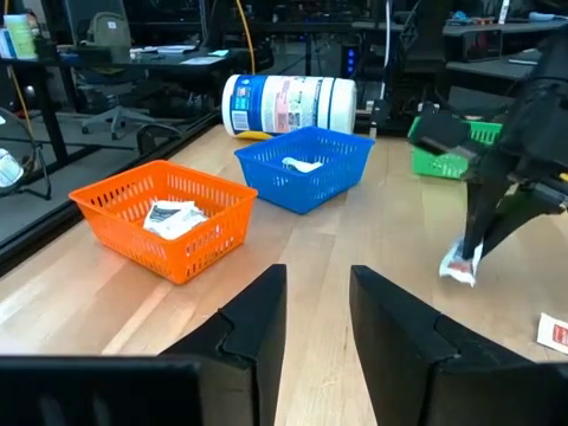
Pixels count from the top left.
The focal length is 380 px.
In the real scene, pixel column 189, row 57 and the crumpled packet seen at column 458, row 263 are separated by two thousand three millimetres, point to point.
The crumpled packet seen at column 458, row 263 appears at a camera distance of three hundred thirty millimetres.
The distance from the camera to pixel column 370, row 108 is seven hundred forty-seven millimetres.
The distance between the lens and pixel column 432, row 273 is three hundred forty-nine millimetres.
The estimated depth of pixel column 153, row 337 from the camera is two hundred eighty-six millimetres.
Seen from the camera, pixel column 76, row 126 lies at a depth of three thousand one hundred twenty-two millimetres.
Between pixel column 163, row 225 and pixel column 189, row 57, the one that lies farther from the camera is pixel column 189, row 57.
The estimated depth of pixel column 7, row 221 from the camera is one thousand eight hundred eighty-one millimetres.
